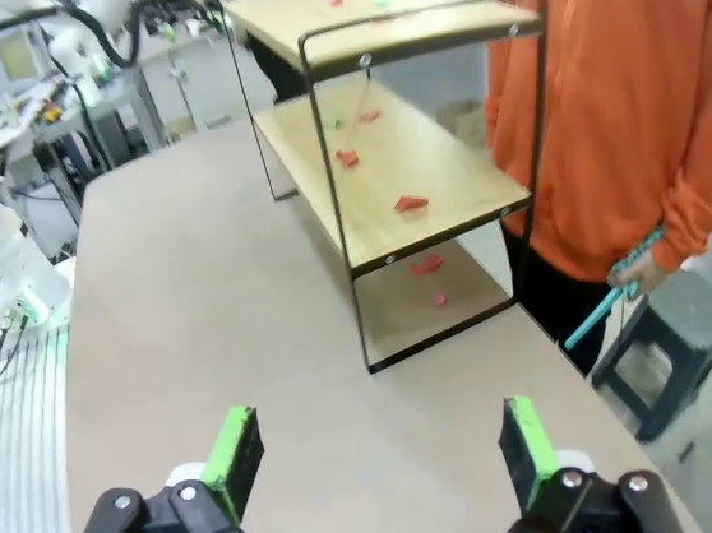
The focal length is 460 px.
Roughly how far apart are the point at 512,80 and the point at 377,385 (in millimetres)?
519

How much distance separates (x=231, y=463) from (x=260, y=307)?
0.503 meters

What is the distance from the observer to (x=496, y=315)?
0.538 m

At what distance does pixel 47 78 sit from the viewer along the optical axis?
2.639m

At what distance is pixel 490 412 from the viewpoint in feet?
1.473

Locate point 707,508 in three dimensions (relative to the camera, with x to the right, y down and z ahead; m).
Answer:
(1.025, 0.694, 0.913)

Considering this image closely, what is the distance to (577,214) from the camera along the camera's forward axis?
2.159ft

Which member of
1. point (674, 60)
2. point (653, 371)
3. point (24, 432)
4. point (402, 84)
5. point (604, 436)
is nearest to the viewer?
point (604, 436)

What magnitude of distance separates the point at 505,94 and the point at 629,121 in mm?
230

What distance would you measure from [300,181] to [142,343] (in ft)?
1.048

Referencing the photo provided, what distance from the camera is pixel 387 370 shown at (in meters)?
0.507

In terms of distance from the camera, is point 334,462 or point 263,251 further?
point 263,251

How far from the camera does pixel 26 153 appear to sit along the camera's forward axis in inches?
80.76

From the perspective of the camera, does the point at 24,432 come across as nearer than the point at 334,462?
No

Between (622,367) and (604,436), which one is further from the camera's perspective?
(622,367)

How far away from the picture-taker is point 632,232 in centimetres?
62.3

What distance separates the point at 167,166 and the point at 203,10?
0.362m

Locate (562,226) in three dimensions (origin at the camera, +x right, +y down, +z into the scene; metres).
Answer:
(0.333, -0.066, 0.692)

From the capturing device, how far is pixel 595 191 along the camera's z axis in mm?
620

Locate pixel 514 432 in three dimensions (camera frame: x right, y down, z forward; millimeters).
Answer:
(46, 48, 121)

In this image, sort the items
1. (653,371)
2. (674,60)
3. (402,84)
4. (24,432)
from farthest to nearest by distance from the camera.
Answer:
(402,84)
(653,371)
(24,432)
(674,60)

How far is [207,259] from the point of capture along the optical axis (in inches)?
27.39

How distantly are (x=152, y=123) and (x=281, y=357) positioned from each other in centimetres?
213.0
